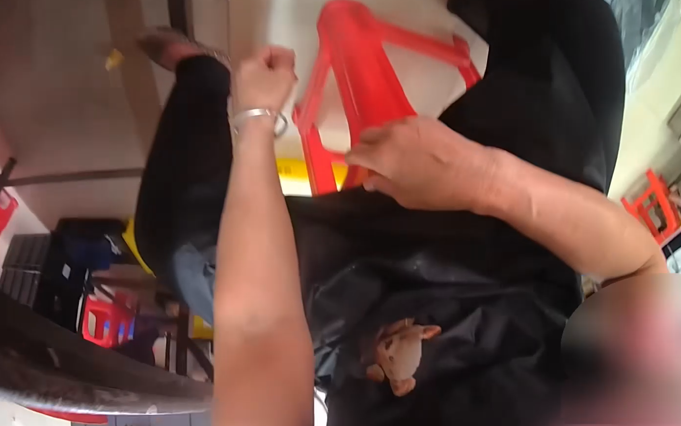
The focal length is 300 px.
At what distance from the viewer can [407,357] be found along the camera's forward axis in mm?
205

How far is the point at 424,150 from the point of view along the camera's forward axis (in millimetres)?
217

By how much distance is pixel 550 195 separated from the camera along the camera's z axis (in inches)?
7.28

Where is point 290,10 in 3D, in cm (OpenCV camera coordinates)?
(-11.8, -47.7, 59.0)

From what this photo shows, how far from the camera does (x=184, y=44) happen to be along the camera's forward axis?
42.7 centimetres

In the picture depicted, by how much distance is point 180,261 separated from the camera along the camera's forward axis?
0.271 meters

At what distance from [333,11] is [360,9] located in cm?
6.0

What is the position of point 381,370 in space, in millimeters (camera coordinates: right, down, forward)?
(34, 130, 226)

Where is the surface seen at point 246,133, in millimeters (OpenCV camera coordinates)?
(-94, -80, 286)

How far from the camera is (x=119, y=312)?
1857 millimetres

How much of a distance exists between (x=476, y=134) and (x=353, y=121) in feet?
0.778

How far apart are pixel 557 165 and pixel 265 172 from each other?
26.0 cm

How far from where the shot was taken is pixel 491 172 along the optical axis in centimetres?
19.8

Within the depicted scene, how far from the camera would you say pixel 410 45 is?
537 mm

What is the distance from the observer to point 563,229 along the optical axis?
0.186 metres
